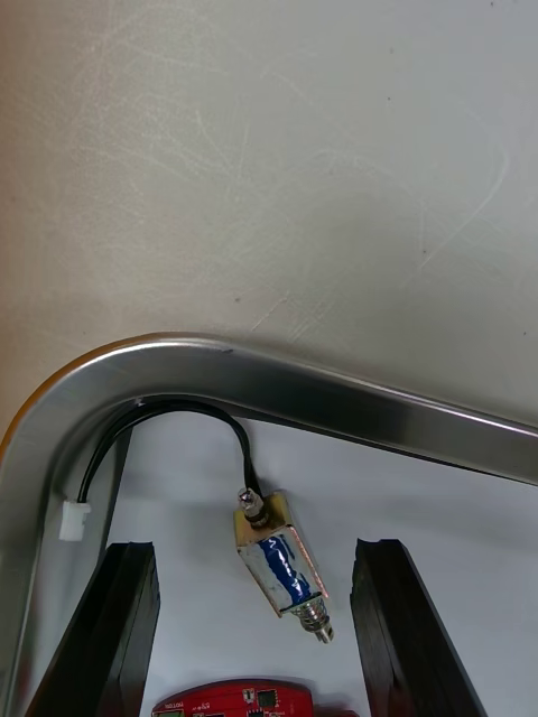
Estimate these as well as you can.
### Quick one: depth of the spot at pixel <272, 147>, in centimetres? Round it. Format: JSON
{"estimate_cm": 10}

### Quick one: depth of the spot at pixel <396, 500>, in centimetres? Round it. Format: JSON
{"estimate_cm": 13}

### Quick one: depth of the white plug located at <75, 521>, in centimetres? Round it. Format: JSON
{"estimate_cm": 10}

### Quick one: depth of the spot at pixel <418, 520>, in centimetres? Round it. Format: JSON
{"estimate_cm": 13}

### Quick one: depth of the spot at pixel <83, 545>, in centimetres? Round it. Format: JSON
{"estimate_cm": 11}

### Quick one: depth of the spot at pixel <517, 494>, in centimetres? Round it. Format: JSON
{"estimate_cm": 13}

